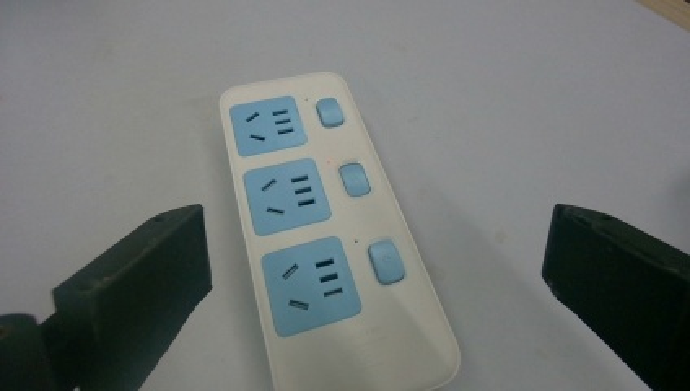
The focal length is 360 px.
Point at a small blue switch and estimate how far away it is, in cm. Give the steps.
Pixel: (386, 263)
Opposite edges: (378, 241), (394, 282)
Apparent span = √((394 − 378)² + (282 − 241)²) = 44 px
Physical span ≈ 1.8 cm
Depth = focal length × physical span / apparent span = 360 × 1.8 / 44 = 14.7 cm
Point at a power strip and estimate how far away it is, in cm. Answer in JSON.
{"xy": [358, 333], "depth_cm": 13.4}
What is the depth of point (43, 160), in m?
0.194
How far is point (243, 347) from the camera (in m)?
0.155
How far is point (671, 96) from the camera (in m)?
0.248
